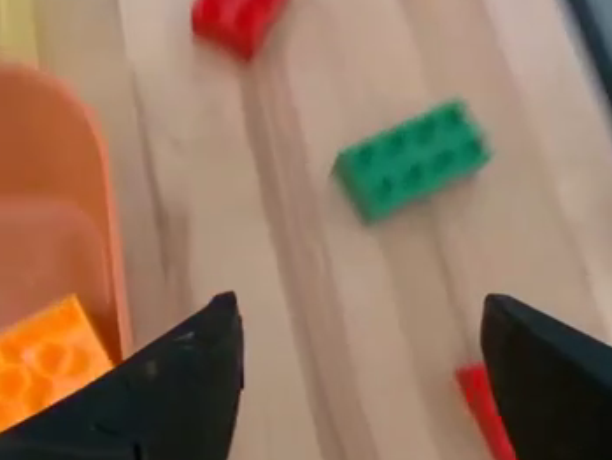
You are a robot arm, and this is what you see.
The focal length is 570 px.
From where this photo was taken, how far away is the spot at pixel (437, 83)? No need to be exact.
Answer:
The distance between the lens and the spot at pixel (437, 83) is 27 cm.
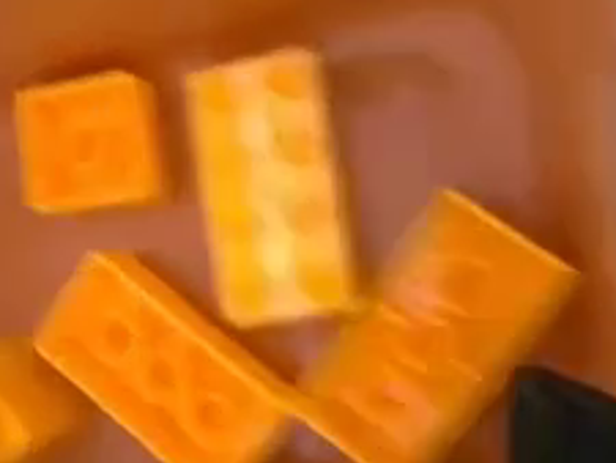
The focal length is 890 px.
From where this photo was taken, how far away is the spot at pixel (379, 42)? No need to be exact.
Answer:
The distance between the lens and the spot at pixel (379, 42) is 22 cm.
